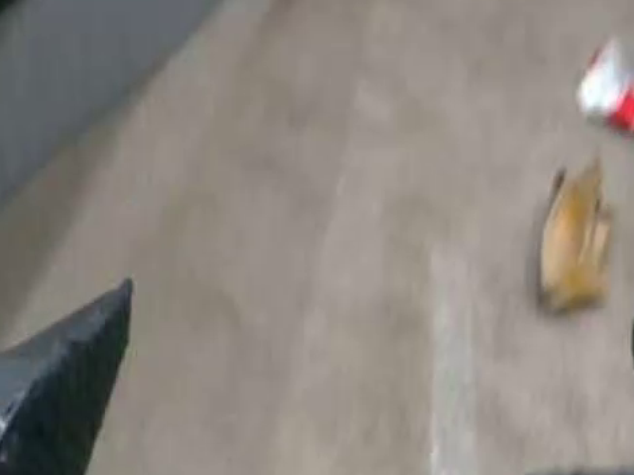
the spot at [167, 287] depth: 29.5 inches
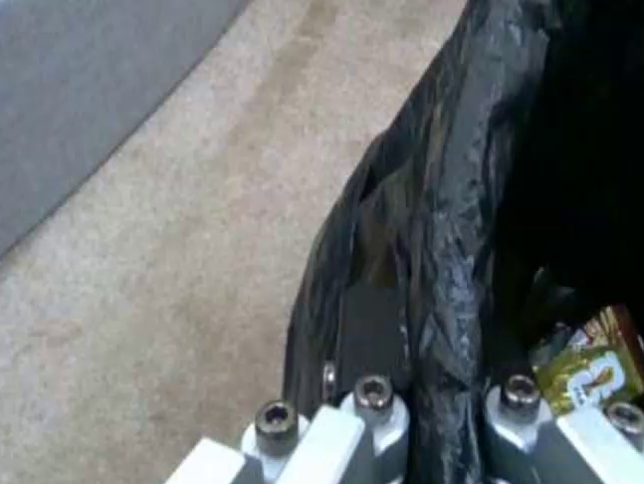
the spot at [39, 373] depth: 17.3 inches
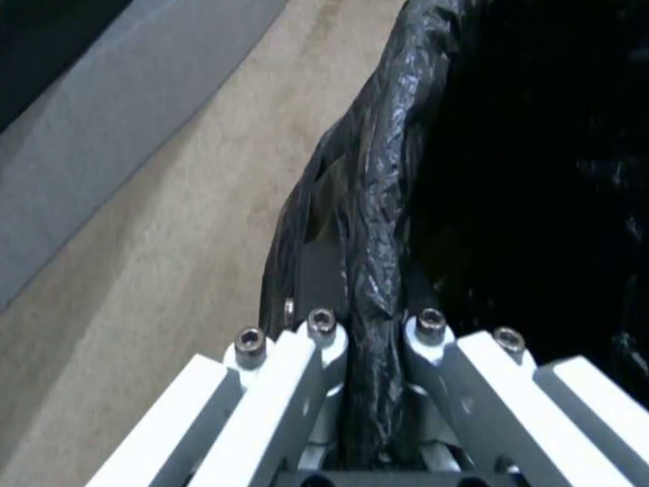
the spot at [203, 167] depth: 24.1 inches
